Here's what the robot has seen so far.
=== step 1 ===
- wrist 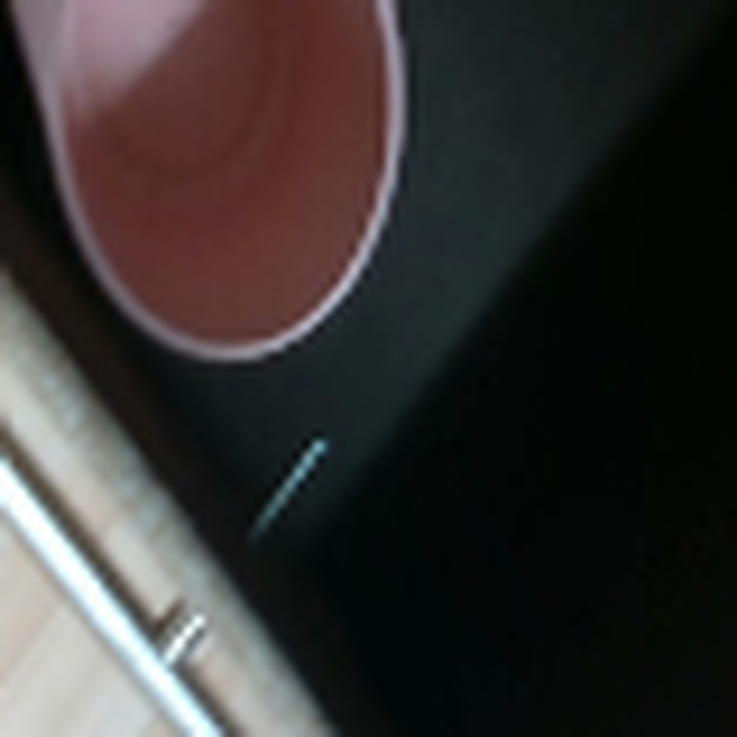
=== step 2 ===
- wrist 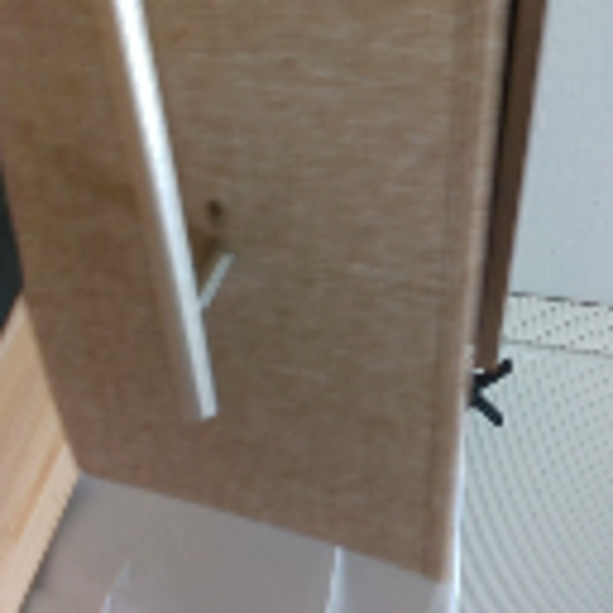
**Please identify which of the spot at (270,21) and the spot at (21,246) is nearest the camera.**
Looks like the spot at (270,21).

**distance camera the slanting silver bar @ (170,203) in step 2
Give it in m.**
Maybe 0.18 m.

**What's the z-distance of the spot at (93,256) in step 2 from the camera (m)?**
It's roughly 0.24 m from the lens.

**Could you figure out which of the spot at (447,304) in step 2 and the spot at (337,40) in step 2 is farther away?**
The spot at (447,304) in step 2 is farther.

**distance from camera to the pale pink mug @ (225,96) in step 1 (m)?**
0.29 m or so.

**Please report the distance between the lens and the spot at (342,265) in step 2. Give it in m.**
The spot at (342,265) in step 2 sits about 0.21 m away.

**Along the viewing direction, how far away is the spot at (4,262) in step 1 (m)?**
Depth: 0.18 m.

